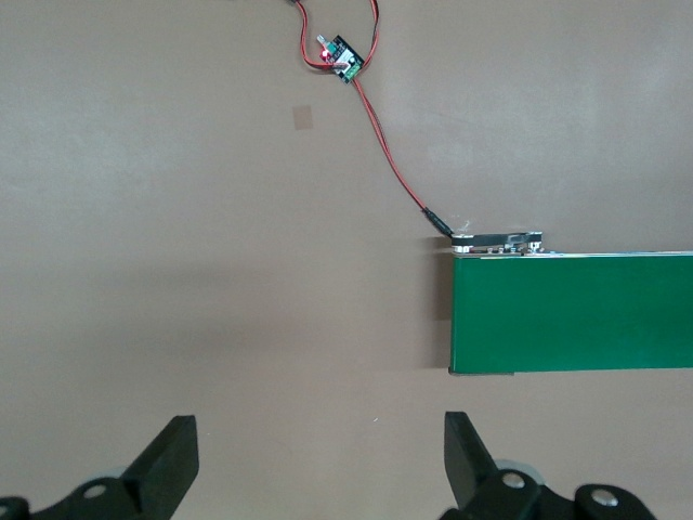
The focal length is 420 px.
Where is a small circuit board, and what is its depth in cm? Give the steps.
Pixel: (338, 53)
Edge pixels: (320, 36), (356, 74)
Span in pixels = √((356 - 320)² + (74 - 36)²) = 52 px
True span ≈ 6.5 cm
Depth = focal length · true span / span in pixels = 420 · 6.5 / 52 = 52.5 cm
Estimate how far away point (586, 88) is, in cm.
54.1
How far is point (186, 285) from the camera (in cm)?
58.1
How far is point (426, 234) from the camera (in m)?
0.573
